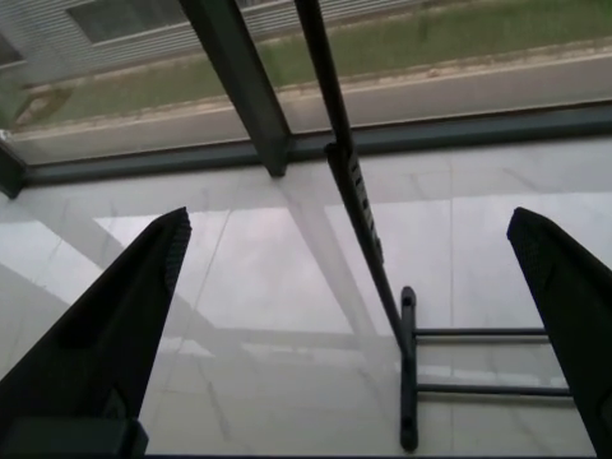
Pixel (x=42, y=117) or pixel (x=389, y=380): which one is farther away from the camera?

pixel (x=42, y=117)

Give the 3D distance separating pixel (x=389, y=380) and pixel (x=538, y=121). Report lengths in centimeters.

78.7 centimetres

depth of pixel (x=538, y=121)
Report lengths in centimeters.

110.1 centimetres

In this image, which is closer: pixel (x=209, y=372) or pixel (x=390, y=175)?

pixel (x=209, y=372)

